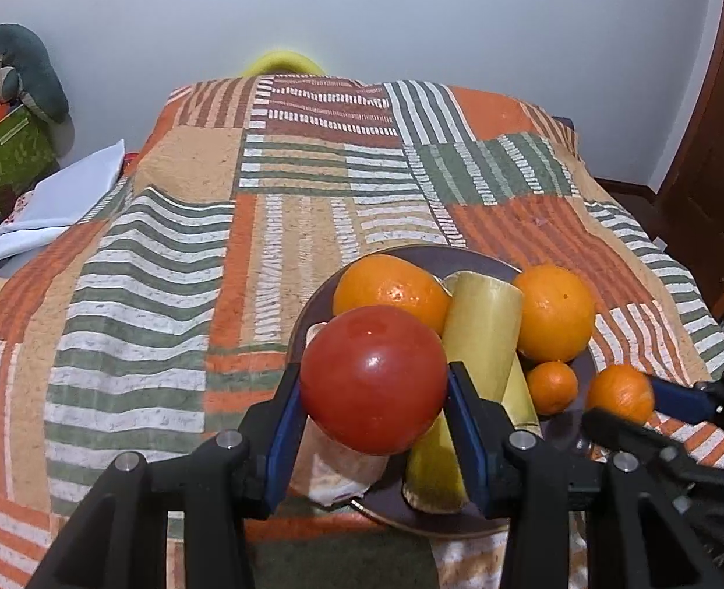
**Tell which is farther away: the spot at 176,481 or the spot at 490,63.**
the spot at 490,63

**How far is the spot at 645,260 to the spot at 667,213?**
1.900 m

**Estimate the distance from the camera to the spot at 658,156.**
1.469 m

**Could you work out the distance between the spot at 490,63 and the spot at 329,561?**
1.475 m

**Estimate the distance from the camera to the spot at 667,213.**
1.466 m

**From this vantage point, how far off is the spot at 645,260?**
0.307 m

